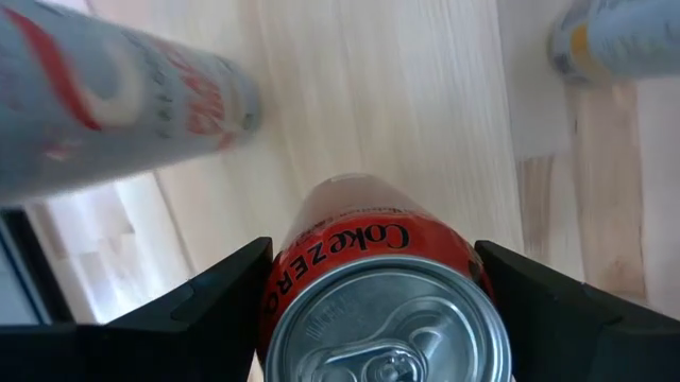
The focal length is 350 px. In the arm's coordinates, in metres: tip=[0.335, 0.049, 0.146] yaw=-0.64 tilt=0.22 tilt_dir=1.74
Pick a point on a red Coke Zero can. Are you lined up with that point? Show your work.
Red Coke Zero can: at (372, 265)
Where the gripper would land: (374, 254)
Gap right in the picture ≈ 0.002 m
Gap up in the picture ≈ 0.010 m, ignoring height (the point only appears below the landing spot because of the viewpoint)
Picture right, in the arm's axes = (cos(yaw), sin(yaw)) = (cos(-0.64), sin(-0.64)) = (0.802, -0.597)
Picture up, in the arm's axes = (-sin(yaw), cos(yaw)) = (0.597, 0.802)
Move = gap right * picture right + gap up * picture up = 0.002 * (0.802, -0.597) + 0.010 * (0.597, 0.802) = (0.008, 0.007) m
Target = tip + move = (0.335, 0.049) + (0.008, 0.007) = (0.343, 0.056) m
Length of the move = sqrt(0.008^2 + 0.007^2) = 0.011 m
Lined up (within 0.02 m)? 0.011 < 0.02, so yes
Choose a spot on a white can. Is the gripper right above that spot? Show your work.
White can: at (117, 106)
Where the gripper would land: (374, 254)
Gap right in the picture ≈ -0.071 m
Gap up in the picture ≈ 0.045 m
Picture right, in the arm's axes = (cos(yaw), sin(yaw)) = (cos(-0.64), sin(-0.64)) = (0.802, -0.597)
Picture up, in the arm's axes = (-sin(yaw), cos(yaw)) = (0.597, 0.802)
Move = gap right * picture right + gap up * picture up = -0.071 * (0.802, -0.597) + 0.045 * (0.597, 0.802) = (-0.030, 0.078) m
Target = tip + move = (0.335, 0.049) + (-0.030, 0.078) = (0.305, 0.127) m
Length of the move = sqrt((-0.030)^2 + 0.078^2) = 0.084 m
Lined up (within 0.02 m)? 0.084 >= 0.02, so no
